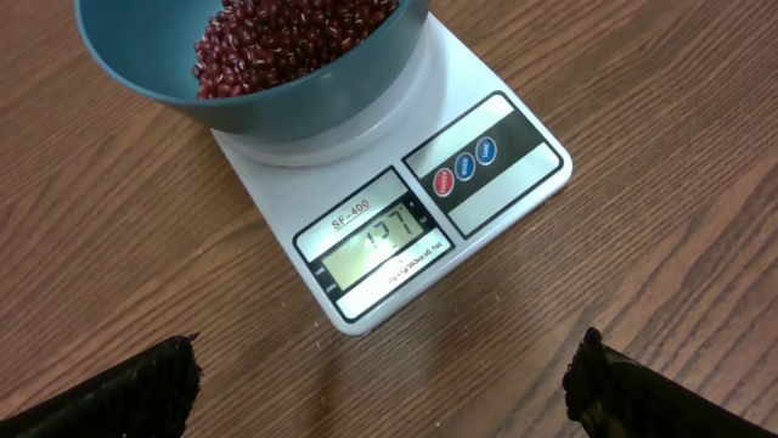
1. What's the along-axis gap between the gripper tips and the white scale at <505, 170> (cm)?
13
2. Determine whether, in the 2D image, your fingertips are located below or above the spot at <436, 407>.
above
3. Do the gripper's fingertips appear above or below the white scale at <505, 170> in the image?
below
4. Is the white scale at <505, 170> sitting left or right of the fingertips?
right
